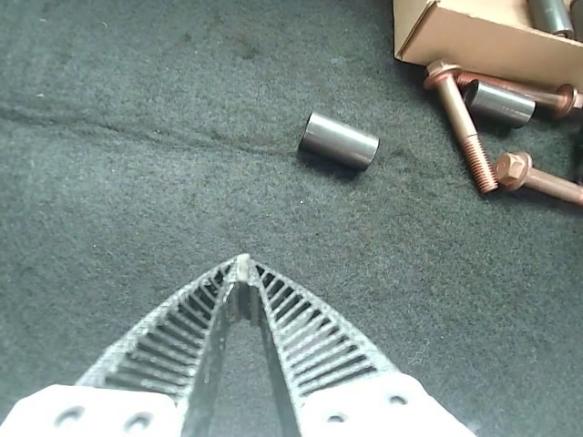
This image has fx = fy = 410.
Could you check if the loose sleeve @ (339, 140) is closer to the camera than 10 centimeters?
No.
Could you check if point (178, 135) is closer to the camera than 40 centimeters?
Yes.
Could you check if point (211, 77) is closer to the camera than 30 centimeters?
Yes.
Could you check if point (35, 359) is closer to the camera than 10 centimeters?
No.
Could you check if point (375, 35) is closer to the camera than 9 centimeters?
No.
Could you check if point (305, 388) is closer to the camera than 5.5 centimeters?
No.
